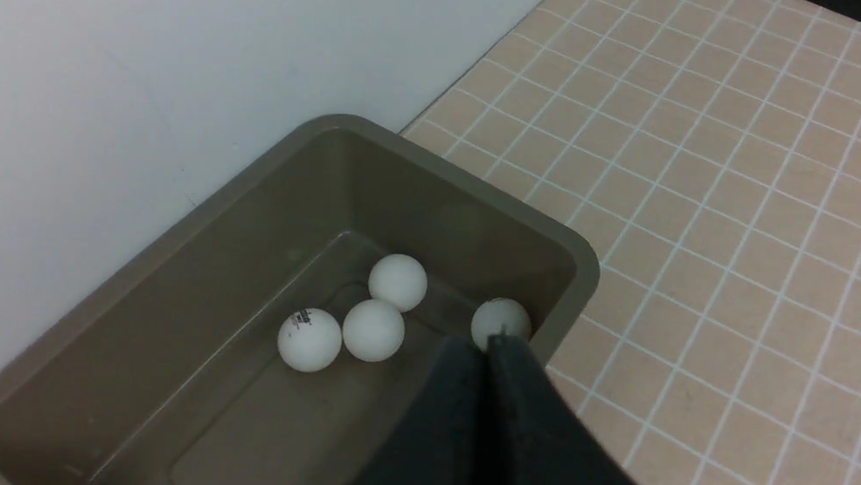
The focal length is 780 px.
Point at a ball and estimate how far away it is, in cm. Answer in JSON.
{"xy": [309, 335], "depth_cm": 49.3}
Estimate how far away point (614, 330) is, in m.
0.544
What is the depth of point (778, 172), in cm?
65.3
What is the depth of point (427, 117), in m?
0.658
